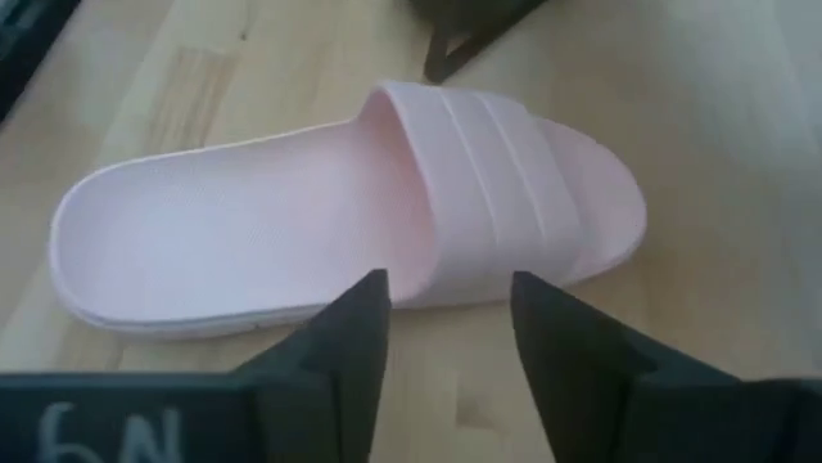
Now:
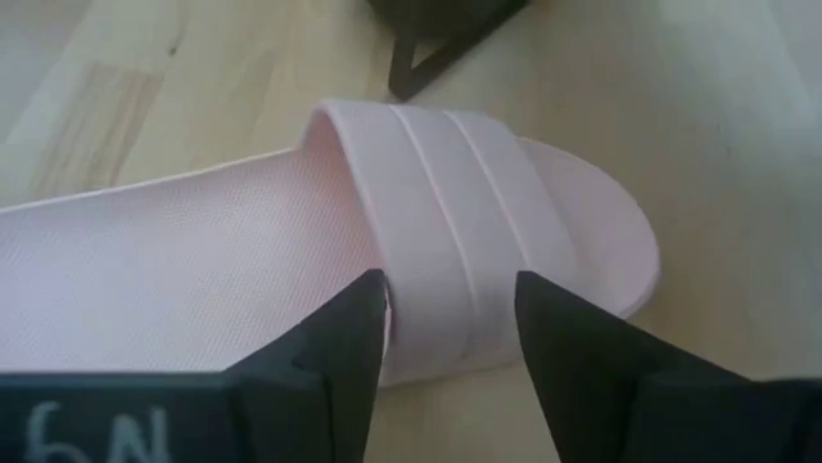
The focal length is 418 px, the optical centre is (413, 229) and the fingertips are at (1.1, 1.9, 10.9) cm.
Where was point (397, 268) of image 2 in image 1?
[442, 223]
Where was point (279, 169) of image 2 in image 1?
[339, 136]
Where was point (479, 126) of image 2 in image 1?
[506, 105]
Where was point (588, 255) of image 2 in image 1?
[590, 213]
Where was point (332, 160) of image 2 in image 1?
[383, 131]
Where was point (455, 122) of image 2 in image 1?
[484, 104]
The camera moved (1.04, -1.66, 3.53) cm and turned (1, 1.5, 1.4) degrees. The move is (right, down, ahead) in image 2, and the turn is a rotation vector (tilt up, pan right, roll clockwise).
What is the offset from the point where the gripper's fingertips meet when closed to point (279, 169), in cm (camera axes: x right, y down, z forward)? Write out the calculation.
Same point in image 1: (339, 136)
Lens distortion: small
Without the rotation = (339, 136) rotated by (-1, -1.5, -1.4) degrees = (326, 145)
Shift in x = 326 - 279 = 47 px
Pixels from centre = 326 - 413 = -87 px
Depth = (focal length · move right - pixels from centre · move ahead) / shift = (418 · 1.04 - (-87) · 3.53) / 47 = (434.72 - (-307.11)) / 47 = 741.83 / 47 = 15.8 cm
Right of the camera = (x - centre x) · depth / focal length = (279 - 413) · 15.8 / 418 = -5.1 cm
Down from the camera = (y - centre y) · depth / focal length = (169 - 229) · 15.8 / 418 = -2.3 cm
From the fingertips = (right, down, depth) - fingertips = (-5.1, -2.3, 15.8) - (1.1, 1.9, 10.9) = (-6.2, -4.2, 4.9) cm
Between the fingers? no
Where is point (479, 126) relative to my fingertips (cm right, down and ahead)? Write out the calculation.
Same point in image 1: (506, 105)
Lens distortion: small, but the parallax is too slight for a reliable depth
Depth by eye ≈ 14.1 cm
Right of the camera = (x - centre x) · depth / focal length = (479 - 413) · 14.1 / 418 = 2.2 cm
Down from the camera = (y - centre y) · depth / focal length = (126 - 229) · 14.1 / 418 = -3.5 cm
From the fingertips = (right, down, depth) - fingertips = (2.2, -3.5, 14.1) - (1.1, 1.9, 10.9) = (1.1, -5.4, 3.2) cm
Between the fingers? no
